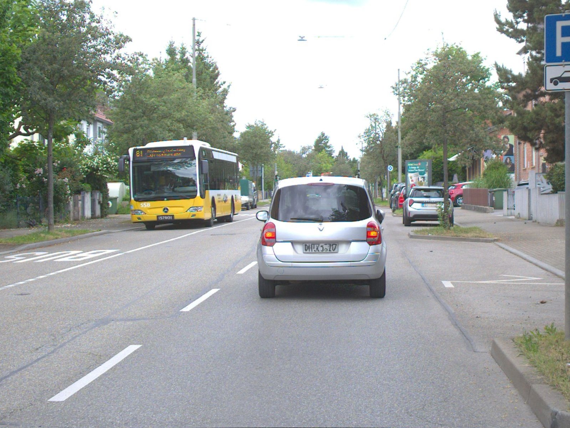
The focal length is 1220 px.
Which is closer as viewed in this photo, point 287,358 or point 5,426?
point 5,426

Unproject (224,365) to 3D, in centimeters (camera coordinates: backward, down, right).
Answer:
(-1002, 123, -49)

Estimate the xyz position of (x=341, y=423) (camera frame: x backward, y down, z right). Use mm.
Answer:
(-7739, 1319, 361)

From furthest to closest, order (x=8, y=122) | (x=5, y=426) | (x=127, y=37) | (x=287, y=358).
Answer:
(x=127, y=37) > (x=8, y=122) > (x=287, y=358) > (x=5, y=426)

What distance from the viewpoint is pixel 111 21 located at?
117 feet

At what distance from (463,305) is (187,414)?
284 inches

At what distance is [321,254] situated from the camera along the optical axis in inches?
584

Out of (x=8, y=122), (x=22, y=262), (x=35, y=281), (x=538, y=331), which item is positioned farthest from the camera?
(x=8, y=122)

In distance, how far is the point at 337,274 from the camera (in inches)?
583

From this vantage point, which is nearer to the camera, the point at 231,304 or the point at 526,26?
the point at 231,304

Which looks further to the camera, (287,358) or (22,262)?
(22,262)

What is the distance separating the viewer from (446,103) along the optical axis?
32.5 m

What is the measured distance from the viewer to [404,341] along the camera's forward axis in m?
11.4

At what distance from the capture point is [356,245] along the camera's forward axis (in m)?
14.8

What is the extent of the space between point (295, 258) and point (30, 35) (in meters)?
23.2

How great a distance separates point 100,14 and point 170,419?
2866cm

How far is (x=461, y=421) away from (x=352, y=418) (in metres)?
0.70

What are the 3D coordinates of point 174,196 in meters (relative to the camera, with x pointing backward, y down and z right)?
(-42.05, -0.59, -3.80)

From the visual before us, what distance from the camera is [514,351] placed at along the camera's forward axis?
986 centimetres

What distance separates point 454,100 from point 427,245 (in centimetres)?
648

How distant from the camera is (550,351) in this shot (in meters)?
9.58

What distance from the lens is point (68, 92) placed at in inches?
1410

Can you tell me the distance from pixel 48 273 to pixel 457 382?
1224 centimetres
